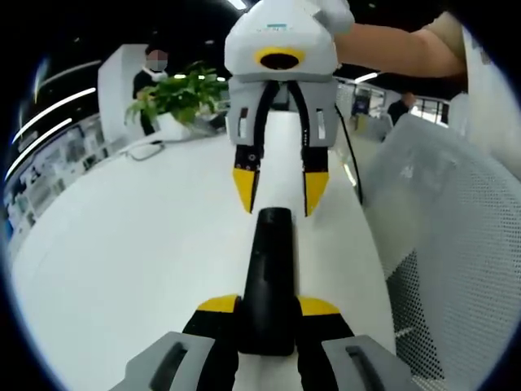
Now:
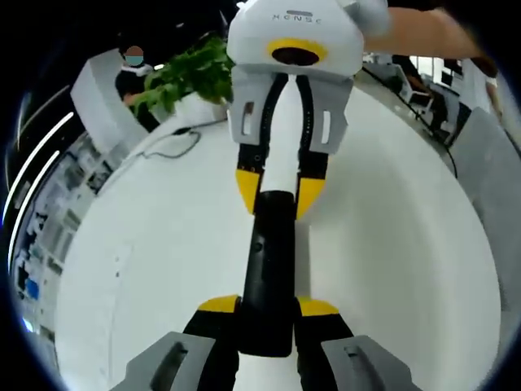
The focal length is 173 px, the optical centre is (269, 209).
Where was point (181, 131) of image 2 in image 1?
[156, 142]
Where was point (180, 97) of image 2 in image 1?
[158, 114]
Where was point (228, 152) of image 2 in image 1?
[164, 163]
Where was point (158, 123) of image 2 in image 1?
[153, 130]
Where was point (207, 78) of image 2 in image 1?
[179, 103]
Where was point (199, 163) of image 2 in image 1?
[146, 167]
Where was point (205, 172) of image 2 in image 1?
[143, 173]
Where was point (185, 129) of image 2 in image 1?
[159, 141]
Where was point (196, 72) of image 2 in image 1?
[172, 96]
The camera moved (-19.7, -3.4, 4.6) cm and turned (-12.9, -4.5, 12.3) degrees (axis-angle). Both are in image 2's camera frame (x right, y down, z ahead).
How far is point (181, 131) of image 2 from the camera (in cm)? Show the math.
Same point in image 1: (156, 142)
Lens distortion: too large to triangulate
Estimated depth ≈ 52.5 cm
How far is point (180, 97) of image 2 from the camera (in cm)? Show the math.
Same point in image 1: (158, 114)
Lens distortion: too large to triangulate
Estimated depth ≈ 36.8 cm
